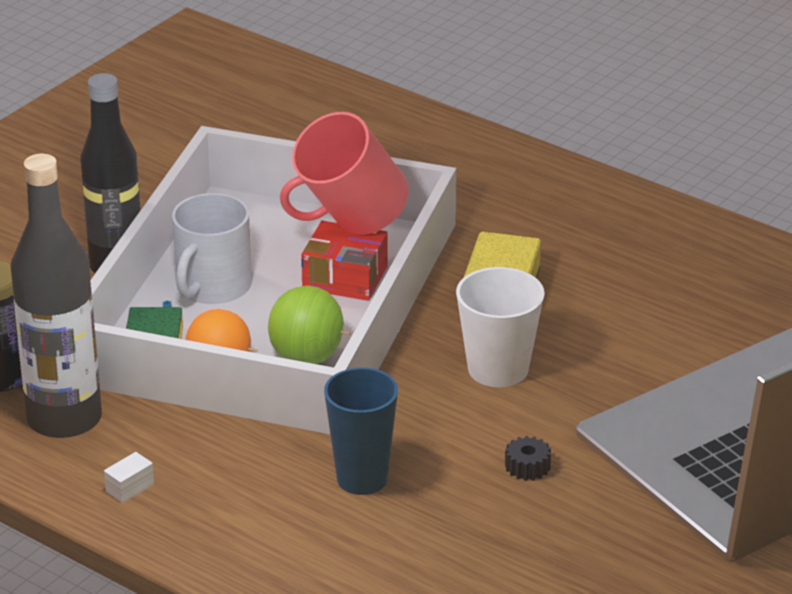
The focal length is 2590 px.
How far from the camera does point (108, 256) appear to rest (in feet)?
8.912

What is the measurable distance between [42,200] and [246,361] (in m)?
0.271

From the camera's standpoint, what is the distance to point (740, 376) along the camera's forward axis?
2647 millimetres

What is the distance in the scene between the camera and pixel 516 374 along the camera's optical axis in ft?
8.689

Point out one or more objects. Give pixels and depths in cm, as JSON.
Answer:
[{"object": "bottle", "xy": [54, 313], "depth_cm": 249.9}, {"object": "mug", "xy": [212, 248], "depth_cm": 272.8}]

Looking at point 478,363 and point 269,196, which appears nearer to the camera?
point 478,363

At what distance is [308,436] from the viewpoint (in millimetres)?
2587

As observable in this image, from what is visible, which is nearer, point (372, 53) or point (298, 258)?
point (298, 258)

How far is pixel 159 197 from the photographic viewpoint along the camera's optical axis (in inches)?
110.55

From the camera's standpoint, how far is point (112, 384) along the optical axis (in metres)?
2.642

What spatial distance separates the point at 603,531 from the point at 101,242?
0.669 m

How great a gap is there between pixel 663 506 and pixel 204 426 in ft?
1.538

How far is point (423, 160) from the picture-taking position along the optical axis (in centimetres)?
300.9

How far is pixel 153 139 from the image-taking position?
3047 mm

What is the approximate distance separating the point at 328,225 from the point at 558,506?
47.5 centimetres

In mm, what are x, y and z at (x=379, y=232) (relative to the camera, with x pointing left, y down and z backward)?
(18, -70, -2797)

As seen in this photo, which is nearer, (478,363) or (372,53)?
(478,363)

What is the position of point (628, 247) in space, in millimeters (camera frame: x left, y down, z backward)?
(-257, -55, -2861)
